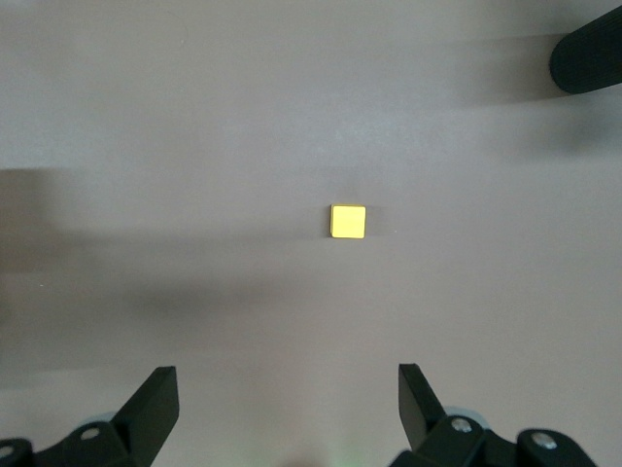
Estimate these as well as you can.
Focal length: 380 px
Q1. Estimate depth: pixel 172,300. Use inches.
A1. approximately 25.9 in

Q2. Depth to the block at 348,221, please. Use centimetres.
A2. approximately 59.0 cm

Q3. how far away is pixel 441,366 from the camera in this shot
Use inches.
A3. approximately 27.1 in

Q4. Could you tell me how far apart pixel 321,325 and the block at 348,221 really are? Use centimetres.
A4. approximately 20.4 cm

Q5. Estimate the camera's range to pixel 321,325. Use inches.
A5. approximately 26.4 in

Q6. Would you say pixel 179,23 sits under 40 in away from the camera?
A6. yes

